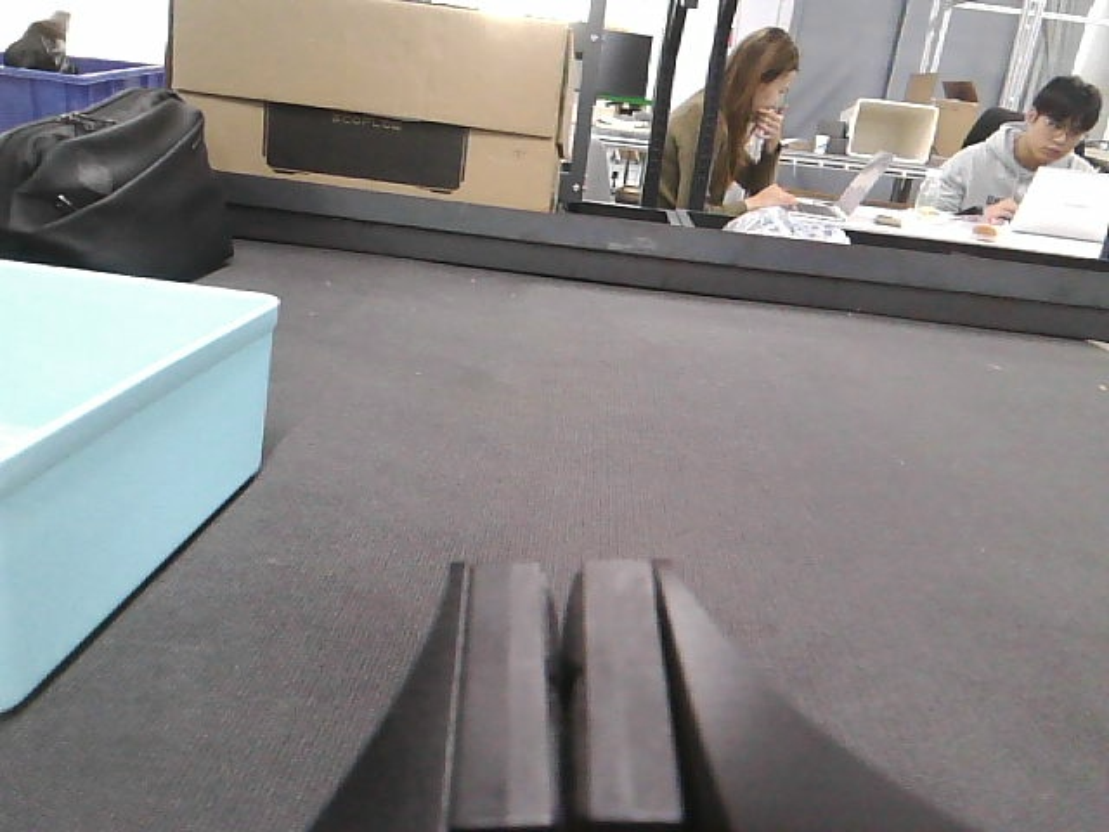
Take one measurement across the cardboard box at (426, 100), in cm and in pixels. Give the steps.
True size ≈ 47.7 cm
Edges: (174, 69), (568, 118)
Size in the image = √((568 - 174)² + (118 - 69)²) = 397 px
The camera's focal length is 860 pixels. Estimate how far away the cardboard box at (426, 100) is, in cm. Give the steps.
Depth = focal length × true size / size in the image = 860 × 47.7 / 397 = 103.3 cm
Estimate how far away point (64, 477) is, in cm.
31.2
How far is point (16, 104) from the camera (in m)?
1.64
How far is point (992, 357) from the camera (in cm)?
92.1
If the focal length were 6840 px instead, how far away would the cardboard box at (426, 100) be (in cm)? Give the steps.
Depth = focal length × true size / size in the image = 6840 × 47.7 / 397 = 821.8 cm
